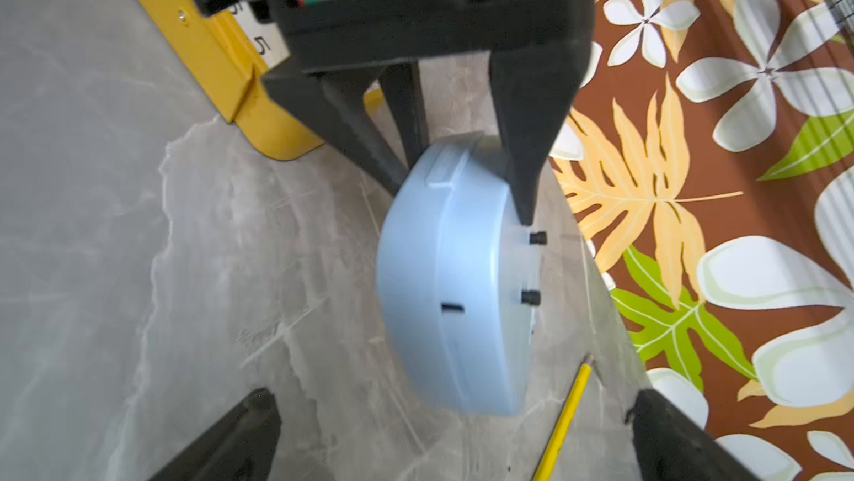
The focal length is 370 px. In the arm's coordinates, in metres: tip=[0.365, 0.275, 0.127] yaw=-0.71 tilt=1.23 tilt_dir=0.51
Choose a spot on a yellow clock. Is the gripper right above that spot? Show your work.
Yellow clock: at (233, 45)
Spot straight below the gripper: (269, 437)
Error right in the picture: about -0.077 m
Error up in the picture: about 0.136 m
Picture right, in the arm's axes = (cos(yaw), sin(yaw)) = (cos(-0.71), sin(-0.71)) = (0.758, -0.652)
Picture up, in the arm's axes = (-sin(yaw), cos(yaw)) = (0.652, 0.758)
Move = error right * picture right + error up * picture up = -0.077 * (0.758, -0.652) + 0.136 * (0.652, 0.758) = (0.030, 0.153) m
New position = tip + move = (0.365, 0.275) + (0.030, 0.153) = (0.395, 0.428) m
Length of the move = sqrt(0.030^2 + 0.153^2) = 0.156 m
Lined up (within 0.02 m)? 0.156 >= 0.02, so no
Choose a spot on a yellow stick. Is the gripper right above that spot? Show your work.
Yellow stick: at (542, 478)
Spot straight below the gripper: (269, 437)
Error right in the picture: about 0.192 m
Error up in the picture: about -0.010 m
Picture right, in the arm's axes = (cos(yaw), sin(yaw)) = (cos(-0.71), sin(-0.71)) = (0.758, -0.652)
Picture up, in the arm's axes = (-sin(yaw), cos(yaw)) = (0.652, 0.758)
Move = error right * picture right + error up * picture up = 0.192 * (0.758, -0.652) + (-0.010) * (0.652, 0.758) = (0.139, -0.133) m
New position = tip + move = (0.365, 0.275) + (0.139, -0.133) = (0.504, 0.142) m
Length of the move = sqrt(0.139^2 + (-0.133)^2) = 0.192 m
Lined up (within 0.02 m)? 0.192 >= 0.02, so no
